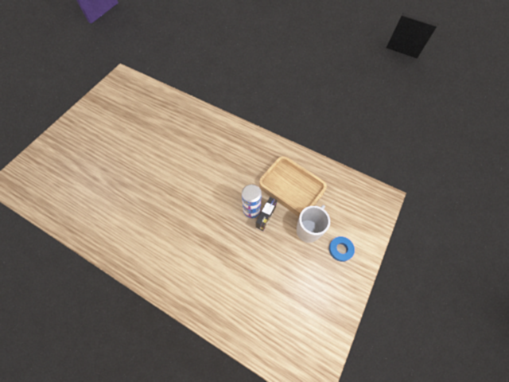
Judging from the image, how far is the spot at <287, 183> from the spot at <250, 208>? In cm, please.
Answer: 18.2 centimeters
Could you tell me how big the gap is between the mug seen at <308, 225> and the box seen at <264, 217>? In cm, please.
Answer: 7.9 centimeters
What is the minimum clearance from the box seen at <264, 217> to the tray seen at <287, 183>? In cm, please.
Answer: 1.8 centimeters
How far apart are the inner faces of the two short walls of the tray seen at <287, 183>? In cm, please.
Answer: 16.7 centimeters
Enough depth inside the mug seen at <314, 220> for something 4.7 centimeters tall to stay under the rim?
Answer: yep
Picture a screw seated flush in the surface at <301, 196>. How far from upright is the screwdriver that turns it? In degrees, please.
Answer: 0°
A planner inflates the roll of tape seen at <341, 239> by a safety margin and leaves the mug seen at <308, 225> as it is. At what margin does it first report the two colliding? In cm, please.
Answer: 3.4 centimeters
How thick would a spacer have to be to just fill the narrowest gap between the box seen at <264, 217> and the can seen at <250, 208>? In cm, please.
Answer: 1.1 centimeters
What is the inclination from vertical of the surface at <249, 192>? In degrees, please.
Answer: 90°
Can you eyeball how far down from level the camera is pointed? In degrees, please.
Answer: 64°
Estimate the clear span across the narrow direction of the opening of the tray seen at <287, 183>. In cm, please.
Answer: 12.0 centimeters
